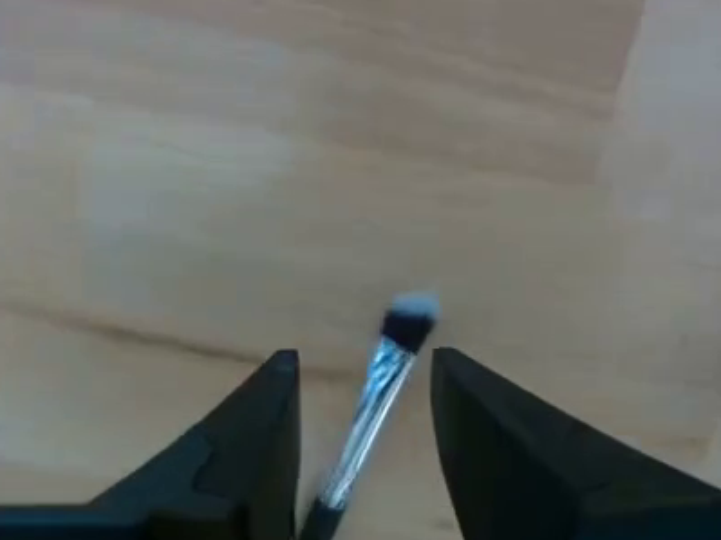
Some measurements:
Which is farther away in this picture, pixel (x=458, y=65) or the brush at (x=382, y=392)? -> the brush at (x=382, y=392)
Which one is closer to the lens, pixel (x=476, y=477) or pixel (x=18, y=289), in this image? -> pixel (x=476, y=477)
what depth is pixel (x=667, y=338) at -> 14.0 centimeters
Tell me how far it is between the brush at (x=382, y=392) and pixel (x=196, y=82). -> 8.2 centimeters
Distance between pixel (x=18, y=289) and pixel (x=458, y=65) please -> 11.2 centimeters
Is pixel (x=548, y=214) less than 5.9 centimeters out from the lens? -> no
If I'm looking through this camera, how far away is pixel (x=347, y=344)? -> 14.0 centimeters
